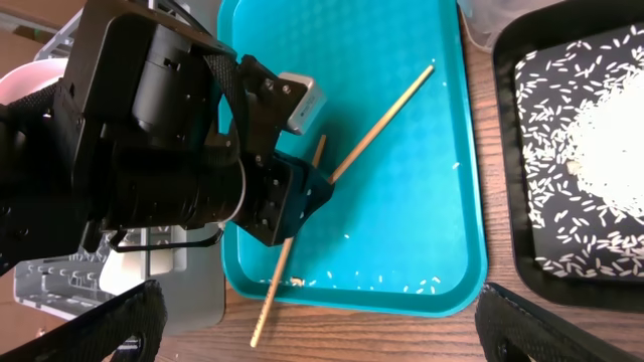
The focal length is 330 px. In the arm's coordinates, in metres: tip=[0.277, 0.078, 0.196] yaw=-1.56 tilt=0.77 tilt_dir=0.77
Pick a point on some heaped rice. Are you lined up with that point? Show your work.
Heaped rice: at (604, 141)
Where the gripper would land, going straight down: (460, 244)
Offset right in the image ~ 0.093 m
Offset up in the image ~ 0.074 m
Image right, in the arm's axes = (cos(yaw), sin(yaw)) = (cos(-1.56), sin(-1.56)) = (0.011, -1.000)
Image up, in the arm's axes = (-sin(yaw), cos(yaw)) = (1.000, 0.011)
Move = offset right * image right + offset up * image up = 0.093 * (0.011, -1.000) + 0.074 * (1.000, 0.011) = (0.075, -0.092) m
New position = tip + move = (0.277, 0.078) + (0.075, -0.092) = (0.352, -0.014) m
Length of the move = sqrt(0.075**2 + (-0.092)**2) = 0.119 m
Lined up (within 0.02 m)? 0.119 >= 0.02, so no
